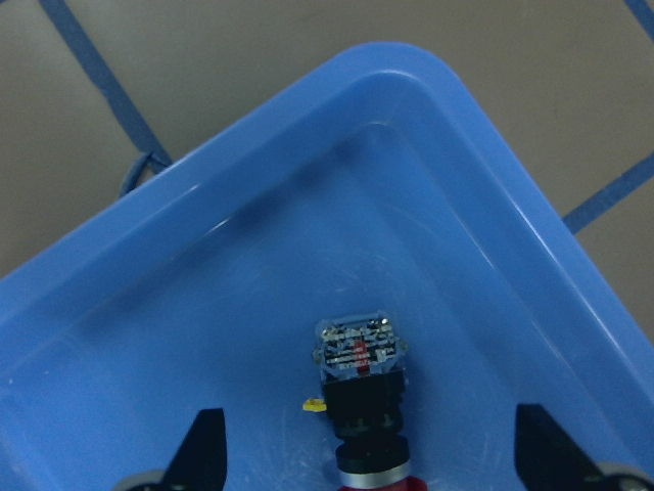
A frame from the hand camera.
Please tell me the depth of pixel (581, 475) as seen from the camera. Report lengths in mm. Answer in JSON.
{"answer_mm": 110}
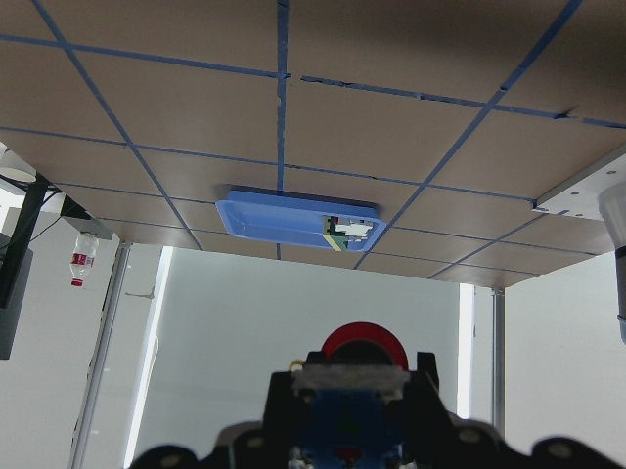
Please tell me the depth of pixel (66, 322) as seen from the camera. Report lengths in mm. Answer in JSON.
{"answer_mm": 2415}
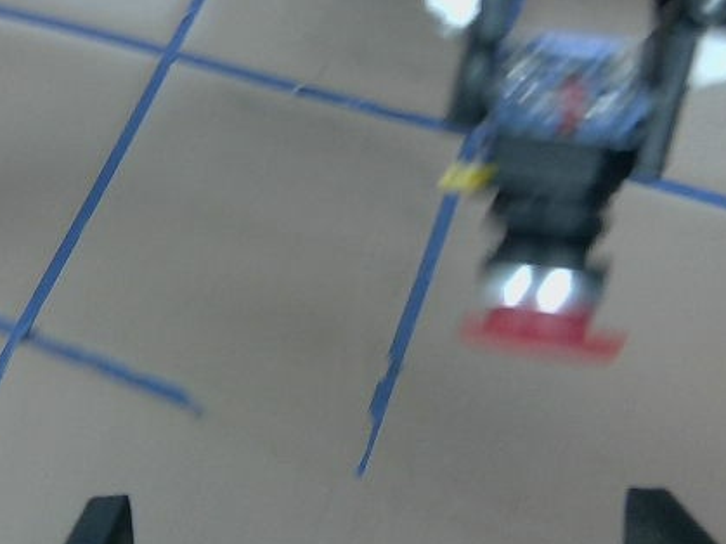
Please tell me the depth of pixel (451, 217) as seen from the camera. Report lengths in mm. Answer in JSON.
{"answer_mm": 545}
